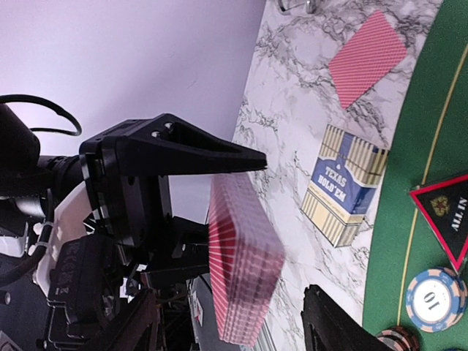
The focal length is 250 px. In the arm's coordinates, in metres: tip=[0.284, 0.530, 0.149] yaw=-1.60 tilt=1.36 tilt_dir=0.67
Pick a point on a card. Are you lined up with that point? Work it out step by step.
Card: at (376, 49)
Spot straight below the gripper: (230, 301)
Gap right in the image ≈ 0.026 m
Gap up in the image ≈ 0.178 m
Image right, in the arm's axes = (cos(yaw), sin(yaw)) = (cos(-1.60), sin(-1.60)) = (-0.029, -1.000)
Image up, in the arm's axes = (-sin(yaw), cos(yaw)) = (1.000, -0.029)
Move = gap right × image right + gap up × image up = 0.026 × (-0.029, -1.000) + 0.178 × (1.000, -0.029) = (0.177, -0.031) m
New position = tip + move = (0.284, 0.530) + (0.177, -0.031) = (0.461, 0.499) m
Distance to move = √(0.177² + (-0.031)²) = 0.180 m
Lined up (within 0.02 m)? 0.180 ≥ 0.02, so no
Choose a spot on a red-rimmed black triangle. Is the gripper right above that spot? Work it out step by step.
Red-rimmed black triangle: at (442, 201)
Spot straight below the gripper: (230, 301)
Gap right in the image ≈ 0.037 m
Gap up in the image ≈ 0.037 m
Image right, in the arm's axes = (cos(yaw), sin(yaw)) = (cos(-1.60), sin(-1.60)) = (-0.029, -1.000)
Image up, in the arm's axes = (-sin(yaw), cos(yaw)) = (1.000, -0.029)
Move = gap right × image right + gap up × image up = 0.037 × (-0.029, -1.000) + 0.037 × (1.000, -0.029) = (0.036, -0.038) m
New position = tip + move = (0.284, 0.530) + (0.036, -0.038) = (0.320, 0.492) m
Distance to move = √(0.036² + (-0.038)²) = 0.052 m
Lined up (within 0.02 m)? 0.052 ≥ 0.02, so no
